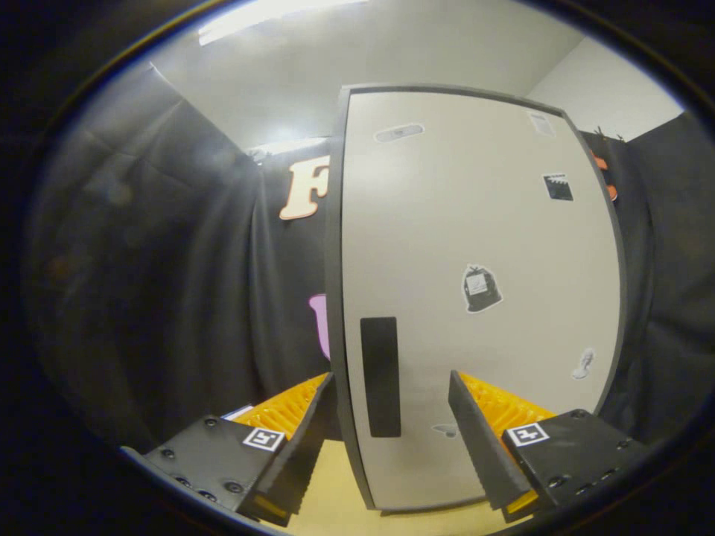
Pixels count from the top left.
Input: Judge whether the spot at pixel (337, 368) lies more than 5.2 in away from the camera.
A. Yes
B. No
Output: A.
Input: Checking: how far is the spot at pixel (556, 204) from my camera right now?
A. 53.6 in
B. 7.7 in
C. 14.7 in
D. 28.1 in
Output: B.
Input: Which is more close to camera, the spot at pixel (387, 423) or the spot at pixel (413, 128)?
A. the spot at pixel (387, 423)
B. the spot at pixel (413, 128)
Output: A.
Input: Range to the spot at pixel (574, 301)?
A. 7.0 in
B. 1.9 in
C. 3.6 in
Output: A.
Input: How far off is the spot at pixel (532, 228) from whoever took this picture?
A. 5.5 in
B. 7.8 in
Output: B.
Input: How far is the spot at pixel (471, 143) from me, looking through this camera?
A. 4.6 in
B. 8.8 in
C. 16.8 in
D. 2.4 in
Output: B.
Input: Q: distance between the spot at pixel (337, 368) and the spot at pixel (471, 143)?
A. 12.1 in
B. 6.1 in
Output: A.
